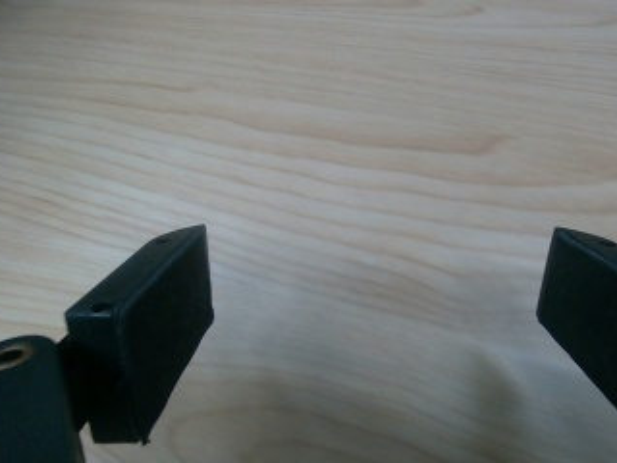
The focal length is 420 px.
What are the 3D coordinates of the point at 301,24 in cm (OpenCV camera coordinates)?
(-0.3, -10.7, 21.6)

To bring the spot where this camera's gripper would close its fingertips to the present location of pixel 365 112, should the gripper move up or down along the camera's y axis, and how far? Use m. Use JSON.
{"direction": "up", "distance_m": 0.058}

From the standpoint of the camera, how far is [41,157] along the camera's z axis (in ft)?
0.567

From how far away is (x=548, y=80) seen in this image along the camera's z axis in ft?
0.577

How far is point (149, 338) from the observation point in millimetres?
72

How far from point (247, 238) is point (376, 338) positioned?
54 millimetres

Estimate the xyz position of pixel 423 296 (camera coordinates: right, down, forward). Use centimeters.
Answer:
(3.5, 1.9, 12.4)

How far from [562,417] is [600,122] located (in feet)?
0.389

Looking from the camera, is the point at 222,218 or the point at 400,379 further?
the point at 222,218

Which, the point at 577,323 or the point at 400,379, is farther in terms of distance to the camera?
the point at 400,379

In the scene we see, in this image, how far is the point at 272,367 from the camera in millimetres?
117

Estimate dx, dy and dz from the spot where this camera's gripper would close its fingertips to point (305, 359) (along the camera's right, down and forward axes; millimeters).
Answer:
(-16, 27, 5)

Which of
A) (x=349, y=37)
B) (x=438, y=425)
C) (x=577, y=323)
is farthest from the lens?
(x=349, y=37)

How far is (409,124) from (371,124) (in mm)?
15

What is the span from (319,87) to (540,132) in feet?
0.305

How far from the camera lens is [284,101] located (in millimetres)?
181

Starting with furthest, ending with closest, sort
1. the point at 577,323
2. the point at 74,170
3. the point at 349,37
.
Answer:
the point at 349,37
the point at 74,170
the point at 577,323

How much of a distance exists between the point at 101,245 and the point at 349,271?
0.278 feet

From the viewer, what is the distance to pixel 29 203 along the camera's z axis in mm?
159

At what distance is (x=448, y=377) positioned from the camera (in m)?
0.110

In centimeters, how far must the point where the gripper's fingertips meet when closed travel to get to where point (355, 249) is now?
2.4

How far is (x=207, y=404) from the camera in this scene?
113 millimetres

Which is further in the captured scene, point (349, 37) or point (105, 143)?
point (349, 37)

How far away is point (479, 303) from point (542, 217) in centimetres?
4.1

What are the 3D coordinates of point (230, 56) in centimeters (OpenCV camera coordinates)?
(-3.7, -8.4, 20.3)

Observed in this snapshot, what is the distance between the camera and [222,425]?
109 millimetres

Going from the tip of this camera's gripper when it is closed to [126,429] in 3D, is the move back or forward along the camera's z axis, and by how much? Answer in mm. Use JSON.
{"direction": "back", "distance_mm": 42}
